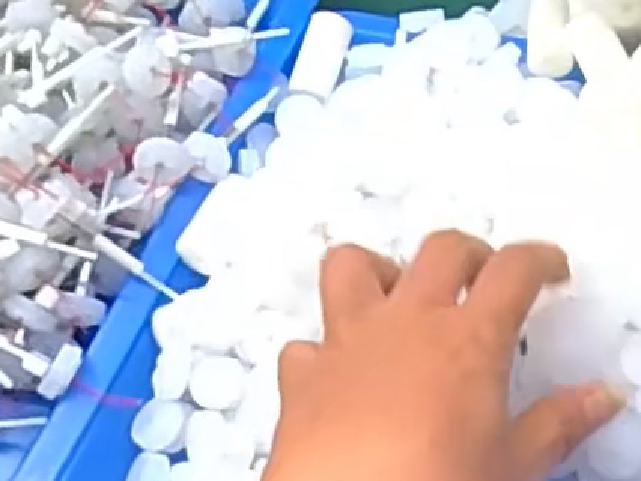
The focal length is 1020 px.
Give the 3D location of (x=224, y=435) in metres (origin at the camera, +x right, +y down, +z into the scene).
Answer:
(-0.035, 0.073, 0.385)

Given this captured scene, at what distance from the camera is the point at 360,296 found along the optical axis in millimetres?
337

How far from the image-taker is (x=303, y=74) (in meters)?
0.471

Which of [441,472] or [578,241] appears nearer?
[441,472]

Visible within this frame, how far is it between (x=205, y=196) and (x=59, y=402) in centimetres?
10.1

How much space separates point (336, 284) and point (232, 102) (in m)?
0.144

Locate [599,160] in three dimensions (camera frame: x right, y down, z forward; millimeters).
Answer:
(112, -33, 402)

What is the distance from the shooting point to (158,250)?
42.7cm

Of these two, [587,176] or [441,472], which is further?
[587,176]

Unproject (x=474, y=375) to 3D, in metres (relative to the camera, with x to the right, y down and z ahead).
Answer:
(0.045, 0.039, 0.293)

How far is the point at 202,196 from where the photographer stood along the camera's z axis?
0.435m

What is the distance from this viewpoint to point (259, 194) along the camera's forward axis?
0.427 m

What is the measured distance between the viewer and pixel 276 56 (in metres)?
0.472

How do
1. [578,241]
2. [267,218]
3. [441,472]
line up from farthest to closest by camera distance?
[267,218], [578,241], [441,472]

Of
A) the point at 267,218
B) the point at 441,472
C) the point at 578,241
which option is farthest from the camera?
the point at 267,218

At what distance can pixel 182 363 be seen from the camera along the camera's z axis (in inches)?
15.66

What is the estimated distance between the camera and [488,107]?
0.438m

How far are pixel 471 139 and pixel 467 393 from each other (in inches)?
6.61

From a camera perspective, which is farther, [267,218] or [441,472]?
[267,218]

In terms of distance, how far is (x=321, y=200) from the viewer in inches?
16.54

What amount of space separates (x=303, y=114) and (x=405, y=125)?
45mm

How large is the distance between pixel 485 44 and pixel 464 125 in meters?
0.045

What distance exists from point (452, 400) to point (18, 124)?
8.08 inches
